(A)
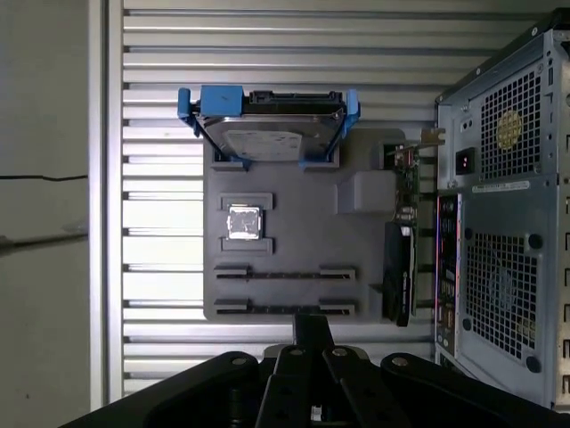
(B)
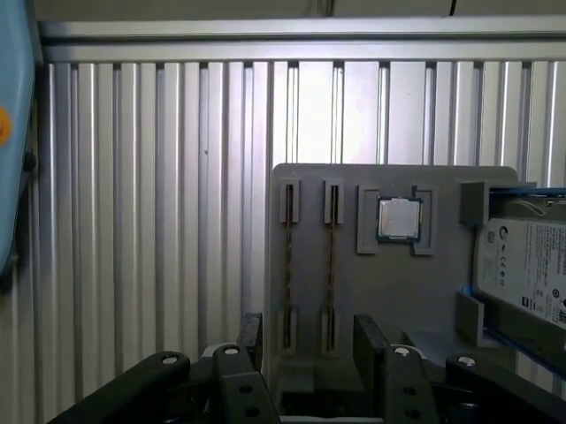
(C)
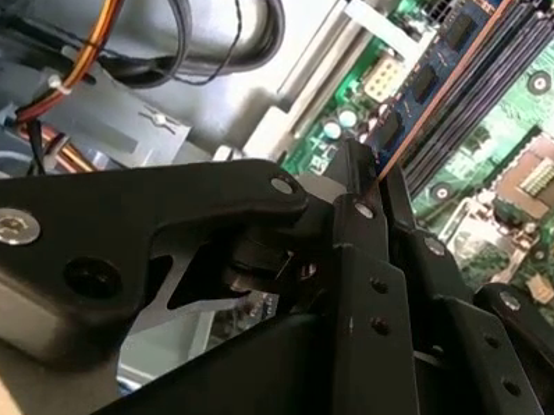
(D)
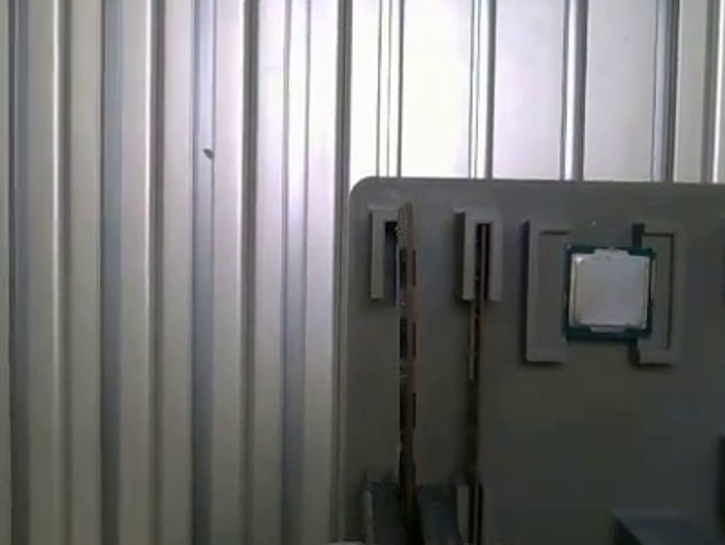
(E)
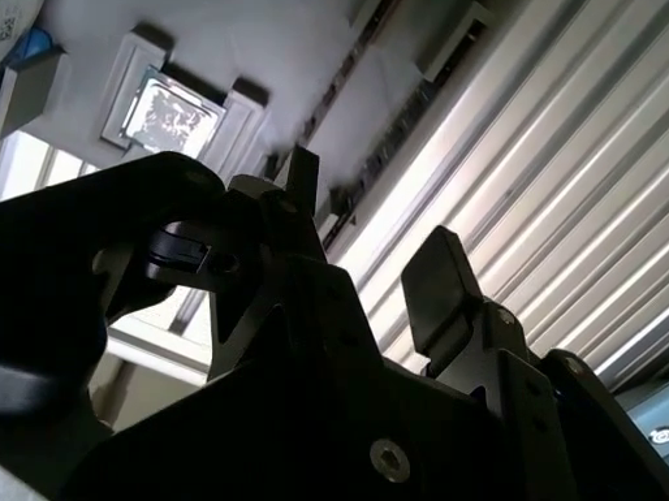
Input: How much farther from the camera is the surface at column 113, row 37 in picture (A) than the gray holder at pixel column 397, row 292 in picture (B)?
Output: 8.0 cm
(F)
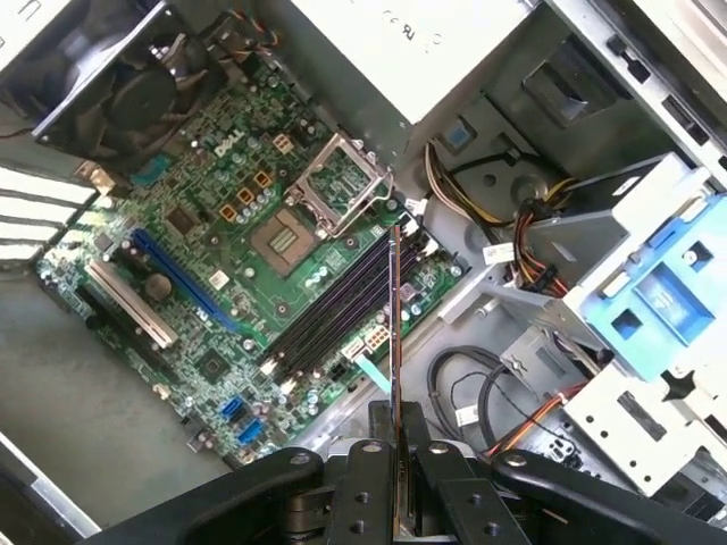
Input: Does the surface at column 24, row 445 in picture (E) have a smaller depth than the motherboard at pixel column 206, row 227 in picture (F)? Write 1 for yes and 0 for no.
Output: 1
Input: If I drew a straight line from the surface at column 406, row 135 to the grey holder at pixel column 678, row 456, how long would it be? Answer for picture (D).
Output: 17.9 cm
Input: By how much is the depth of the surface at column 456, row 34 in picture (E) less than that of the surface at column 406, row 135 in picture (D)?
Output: 10.5 cm
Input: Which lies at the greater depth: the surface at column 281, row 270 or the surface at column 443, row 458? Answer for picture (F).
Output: the surface at column 281, row 270
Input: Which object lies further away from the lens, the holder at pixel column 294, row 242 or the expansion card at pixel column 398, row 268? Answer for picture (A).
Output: the holder
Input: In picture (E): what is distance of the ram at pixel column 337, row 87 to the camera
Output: 23.1 cm
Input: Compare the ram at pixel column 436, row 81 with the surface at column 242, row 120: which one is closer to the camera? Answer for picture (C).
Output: the ram at pixel column 436, row 81
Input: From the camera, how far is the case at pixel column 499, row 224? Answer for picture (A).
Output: 27.0 cm
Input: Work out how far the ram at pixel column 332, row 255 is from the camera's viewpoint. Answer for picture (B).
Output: 29.6 cm
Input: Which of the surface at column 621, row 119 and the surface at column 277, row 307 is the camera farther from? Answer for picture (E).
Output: the surface at column 621, row 119
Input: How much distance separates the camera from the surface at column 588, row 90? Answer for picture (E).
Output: 24.1 cm
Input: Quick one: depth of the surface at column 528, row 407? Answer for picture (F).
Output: 36.8 cm
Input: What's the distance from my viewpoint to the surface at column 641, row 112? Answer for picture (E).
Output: 24.7 cm
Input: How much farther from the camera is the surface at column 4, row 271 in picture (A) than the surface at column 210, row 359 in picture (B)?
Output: 107.6 cm
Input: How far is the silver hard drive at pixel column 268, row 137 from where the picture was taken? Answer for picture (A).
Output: 27.4 cm
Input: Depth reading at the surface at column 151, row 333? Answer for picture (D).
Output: 30.7 cm
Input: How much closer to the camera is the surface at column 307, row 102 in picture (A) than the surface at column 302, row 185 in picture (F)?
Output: 11.1 cm
